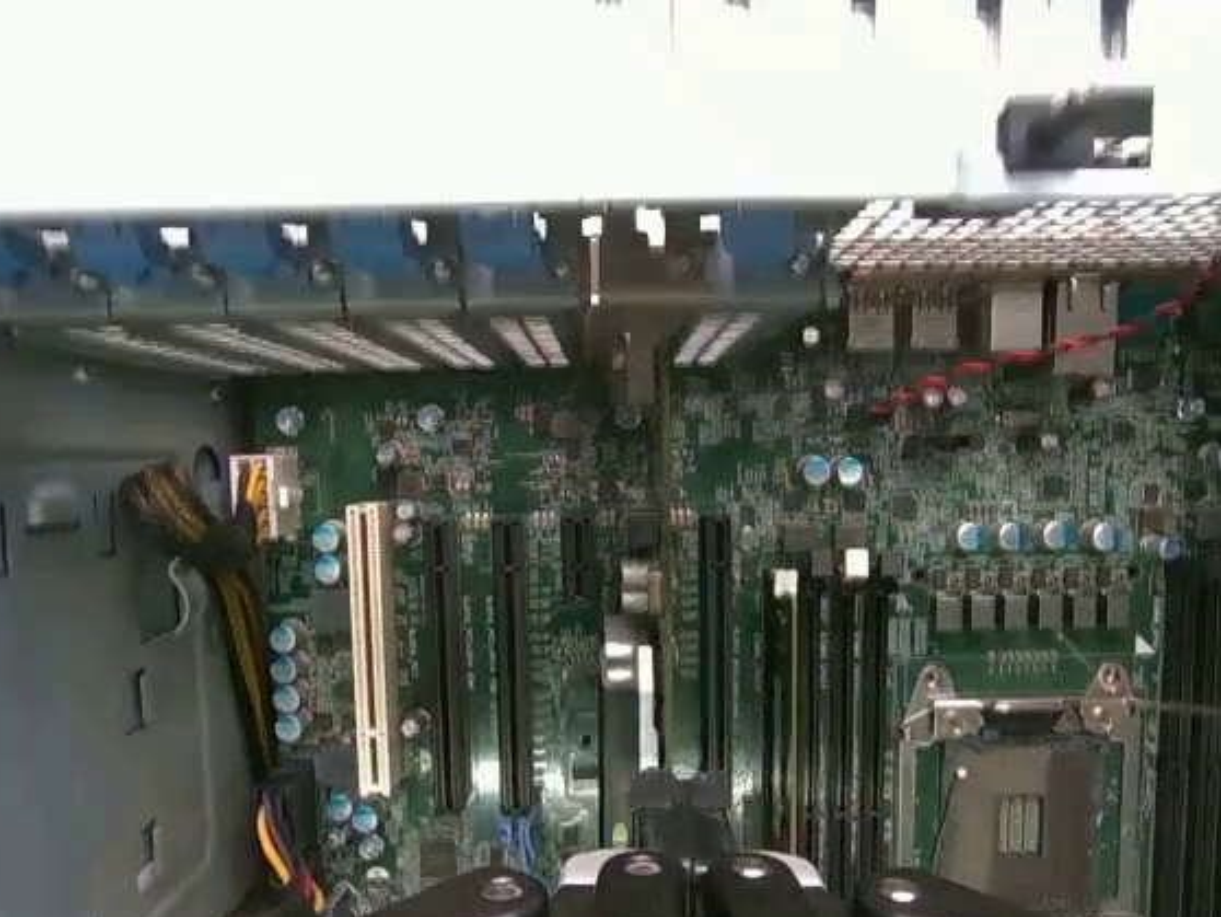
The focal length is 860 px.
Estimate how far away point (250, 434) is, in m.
0.256
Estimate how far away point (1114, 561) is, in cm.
26.2
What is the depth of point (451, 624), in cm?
25.6
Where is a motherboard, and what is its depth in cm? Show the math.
Location: (920, 535)
Opposite edges: (273, 650), (1163, 612)
Size in pixels = sqrt((1163 - 273)^2 + (650 - 612)^2) = 891 px
Physical size: about 27.1 cm
Distance from the camera = focal length * physical size / size in pixels = 860 * 27.1 / 891 = 26.2 cm
